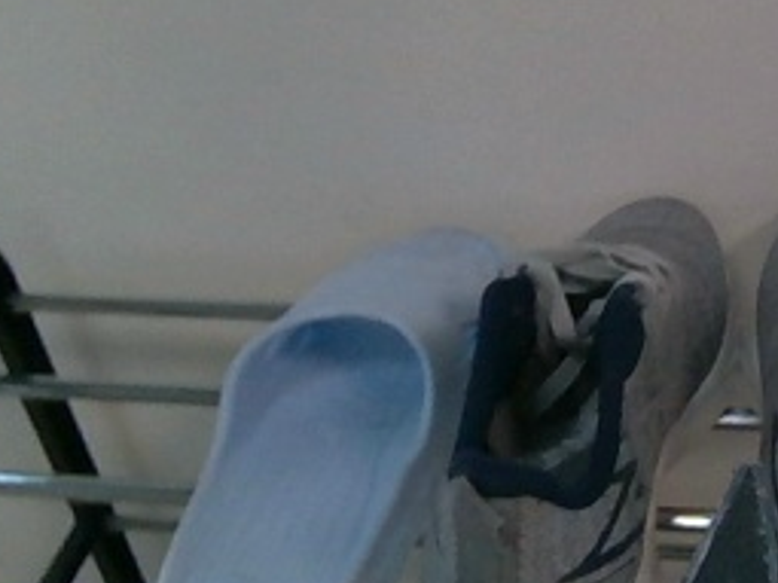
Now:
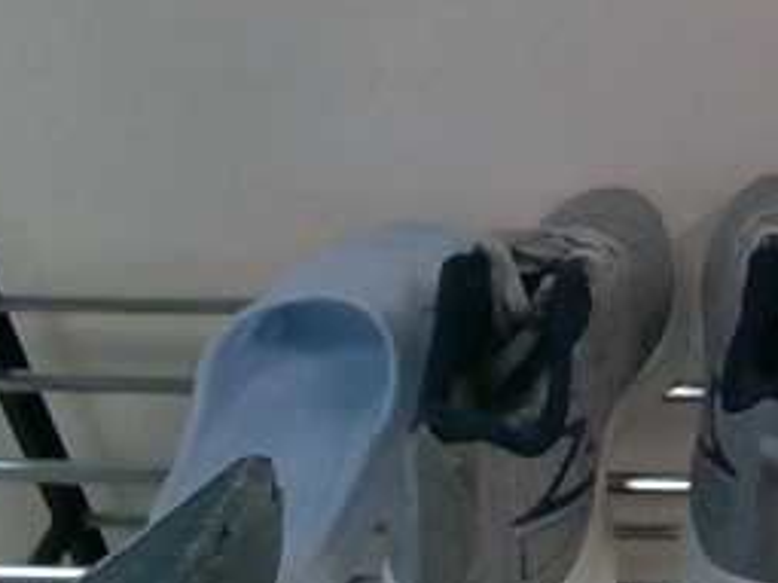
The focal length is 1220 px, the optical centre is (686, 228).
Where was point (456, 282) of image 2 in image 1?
[498, 308]
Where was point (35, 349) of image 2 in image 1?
[59, 352]
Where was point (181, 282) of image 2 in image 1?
[209, 284]
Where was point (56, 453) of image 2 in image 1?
[84, 467]
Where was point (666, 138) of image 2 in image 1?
[721, 146]
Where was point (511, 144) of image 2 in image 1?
[555, 149]
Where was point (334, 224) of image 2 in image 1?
[368, 228]
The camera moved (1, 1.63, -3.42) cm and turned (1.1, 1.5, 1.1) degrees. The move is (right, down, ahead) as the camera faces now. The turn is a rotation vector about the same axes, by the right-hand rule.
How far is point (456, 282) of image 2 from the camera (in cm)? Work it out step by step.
Match in image 1: (498, 308)
Lens distortion: small
Without the rotation = (498, 308) rotated by (-1.1, -1.5, -1.1) degrees = (467, 336)
Shift in y = 336 - 282 = 54 px
Pixels from centre = 336 - 228 = 108 px
Depth = (focal length · move down - pixels from centre · move ahead) / shift = (1220 · 1.63 - 108 · (-3.42)) / 54 = (1988.6 - (-369.36)) / 54 = 2357.96 / 54 = 43.7 cm
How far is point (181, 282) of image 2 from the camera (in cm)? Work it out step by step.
Match in image 1: (209, 284)
Lens distortion: small
Without the rotation = (209, 284) rotated by (-1.1, -1.5, -1.1) degrees = (173, 318)
Shift in y = 318 - 282 = 36 px
Pixels from centre = 318 - 228 = 90 px
Depth = (focal length · move down - pixels from centre · move ahead) / shift = (1220 · 1.63 - 90 · (-3.42)) / 36 = (1988.6 - (-307.8)) / 36 = 2296.4 / 36 = 63.8 cm
